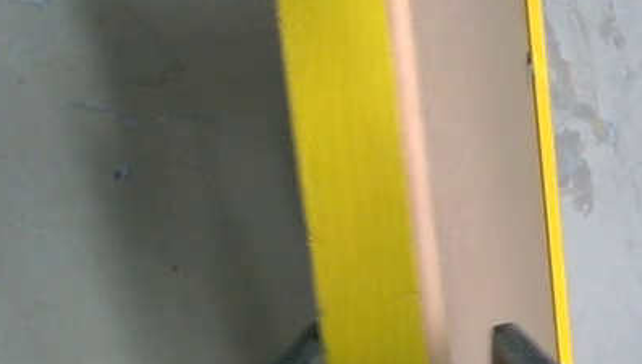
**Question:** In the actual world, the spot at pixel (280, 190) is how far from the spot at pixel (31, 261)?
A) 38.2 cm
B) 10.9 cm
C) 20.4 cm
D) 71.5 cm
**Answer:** B

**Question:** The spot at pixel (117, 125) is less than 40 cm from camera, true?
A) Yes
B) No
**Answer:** A

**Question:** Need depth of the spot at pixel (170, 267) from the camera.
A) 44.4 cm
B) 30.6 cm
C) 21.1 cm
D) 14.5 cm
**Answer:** B

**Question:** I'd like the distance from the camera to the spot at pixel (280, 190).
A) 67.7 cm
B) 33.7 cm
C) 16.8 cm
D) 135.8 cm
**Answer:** B

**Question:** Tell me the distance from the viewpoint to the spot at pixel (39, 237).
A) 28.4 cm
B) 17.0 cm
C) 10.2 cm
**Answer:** A

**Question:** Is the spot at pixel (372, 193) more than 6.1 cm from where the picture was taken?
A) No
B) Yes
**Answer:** B

